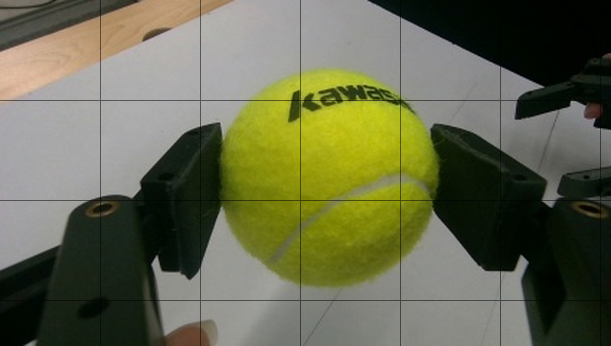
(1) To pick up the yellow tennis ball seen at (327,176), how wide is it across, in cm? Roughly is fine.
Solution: 6 centimetres
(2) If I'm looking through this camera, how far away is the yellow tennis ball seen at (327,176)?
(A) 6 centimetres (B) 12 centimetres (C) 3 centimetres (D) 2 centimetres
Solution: (A) 6 centimetres
